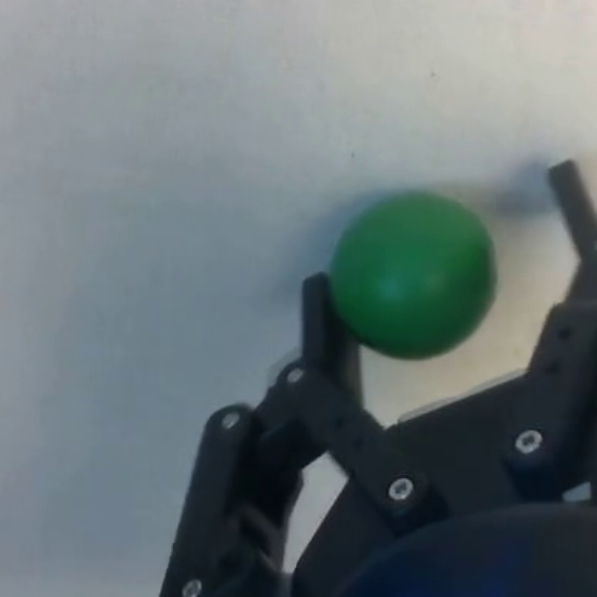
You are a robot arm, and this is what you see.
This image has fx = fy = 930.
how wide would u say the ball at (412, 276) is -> 41 mm
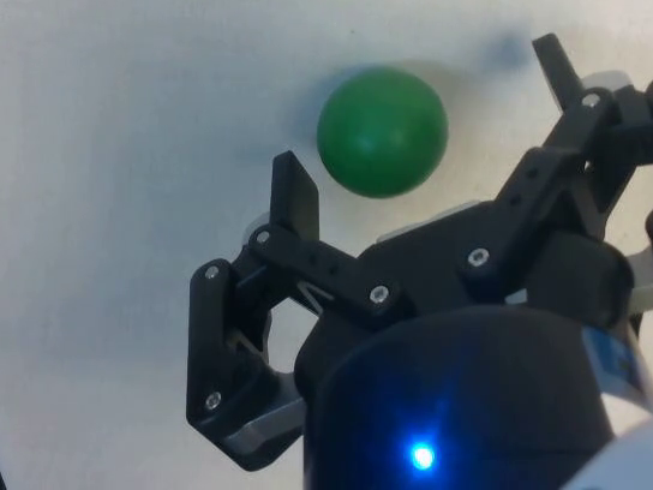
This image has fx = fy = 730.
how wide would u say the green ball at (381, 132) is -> 43 mm
